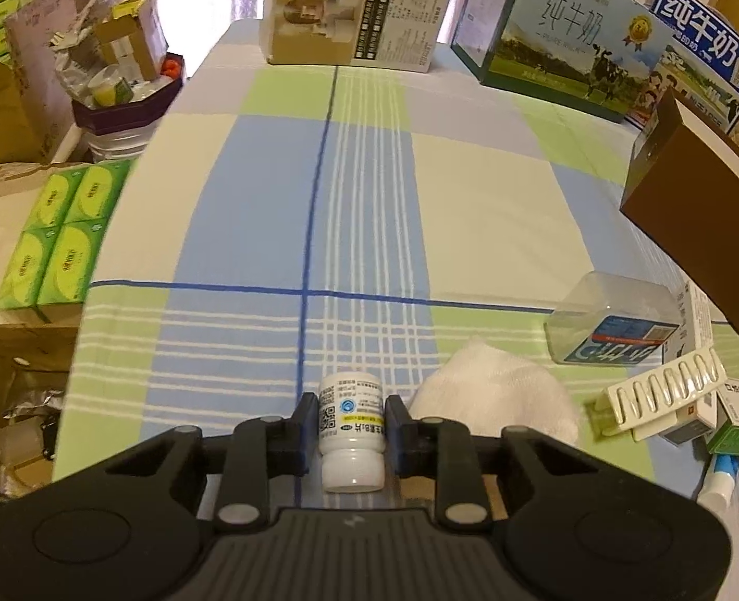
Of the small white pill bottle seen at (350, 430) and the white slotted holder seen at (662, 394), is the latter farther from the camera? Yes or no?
yes
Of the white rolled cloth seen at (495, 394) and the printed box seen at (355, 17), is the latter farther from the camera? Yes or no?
yes
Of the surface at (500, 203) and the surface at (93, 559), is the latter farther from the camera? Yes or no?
no
